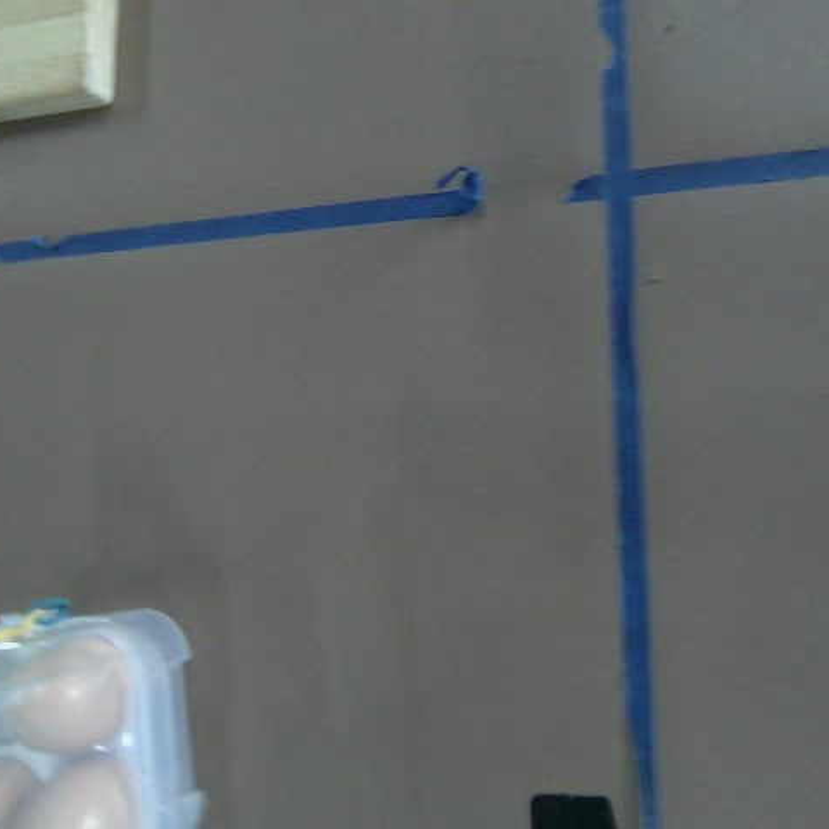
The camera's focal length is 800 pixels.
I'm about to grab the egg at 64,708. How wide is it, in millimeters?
43

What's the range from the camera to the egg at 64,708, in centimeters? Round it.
29

